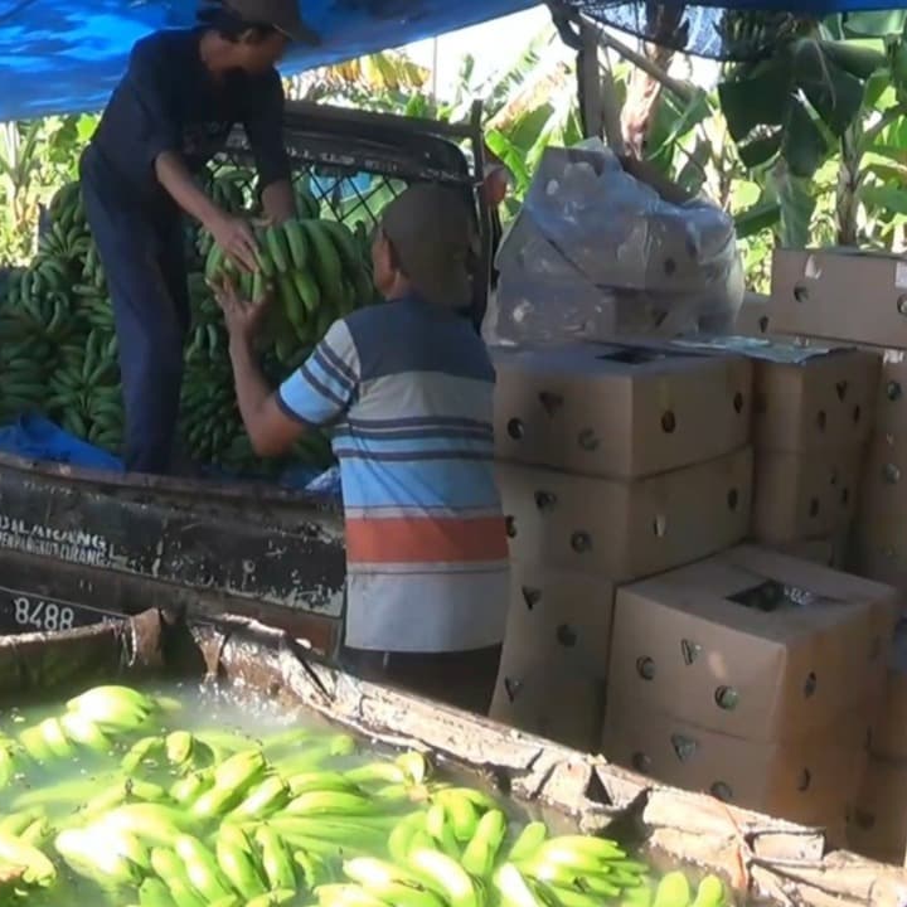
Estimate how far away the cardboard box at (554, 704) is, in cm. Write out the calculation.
Edges: (497, 686), (603, 718)
True span ≈ 28.7 cm
Span in pixels = √((603 − 497)² + (718 − 686)²) = 111 px
Focal length ≈ 1580 px
Distance = focal length × true span ÷ span in pixels = 1580 × 28.7 ÷ 111 = 408.5 cm
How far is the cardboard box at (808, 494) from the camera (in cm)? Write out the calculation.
Edges: (753, 492), (857, 492)
True span ≈ 29.3 cm
Span in pixels = 857 − 753 = 104 px
Distance = focal length × true span ÷ span in pixels = 1580 × 29.3 ÷ 104 = 445.1 cm
